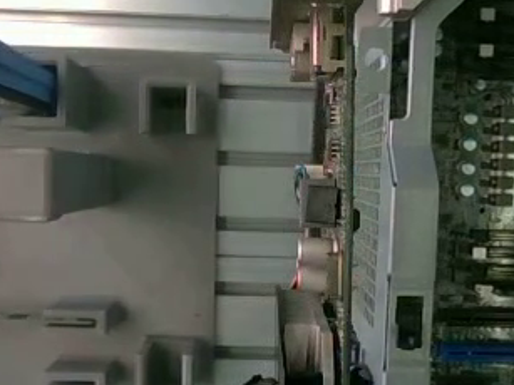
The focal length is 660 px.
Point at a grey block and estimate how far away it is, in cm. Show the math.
Position in the image: (32, 184)
Endpoints: (47, 148), (47, 220)
Apparent span = 220 - 148 = 72 px
Real span: about 2.7 cm
Distance = focal length * real span / apparent span = 660 * 2.7 / 72 = 24.8 cm
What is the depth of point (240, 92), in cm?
39.6
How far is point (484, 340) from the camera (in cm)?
39.0
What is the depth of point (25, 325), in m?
0.390
